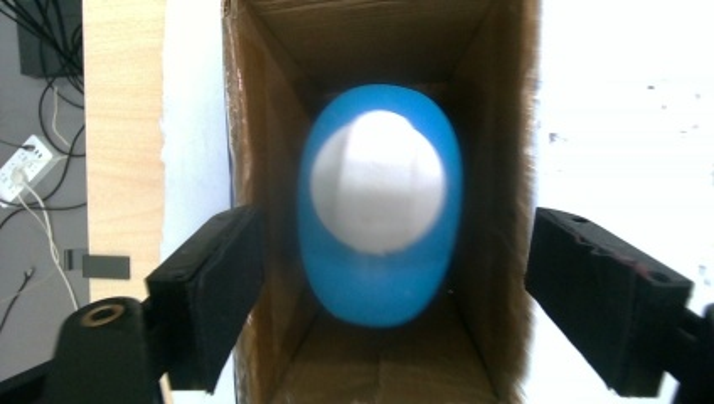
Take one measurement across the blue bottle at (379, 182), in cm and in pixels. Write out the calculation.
True size ≈ 7.8 cm
Edge pixels: (379, 85), (379, 325)
Apparent size = 325 − 85 = 240 px
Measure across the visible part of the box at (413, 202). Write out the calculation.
True size ≈ 9.4 cm
Edge pixels: (245, 202), (529, 202)
Apparent size = 529 − 245 = 284 px
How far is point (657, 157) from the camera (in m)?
0.263
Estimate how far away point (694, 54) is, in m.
0.259
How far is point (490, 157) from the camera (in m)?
0.143
